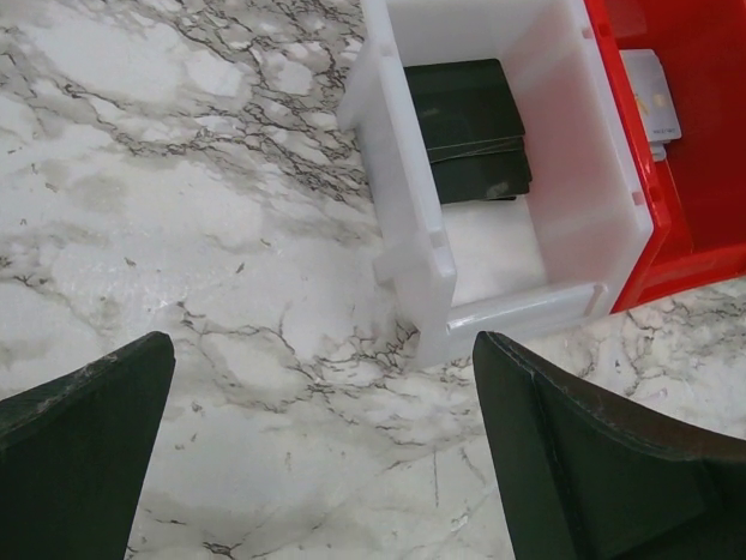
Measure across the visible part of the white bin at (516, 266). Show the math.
Actual size ≈ 12.8 cm
Edge pixels: (371, 183), (616, 113)
Size in the image = sqrt((616 - 371)^2 + (183 - 113)^2) = 255 px
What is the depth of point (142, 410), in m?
0.126
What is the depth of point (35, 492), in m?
0.082
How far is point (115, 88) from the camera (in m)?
0.276
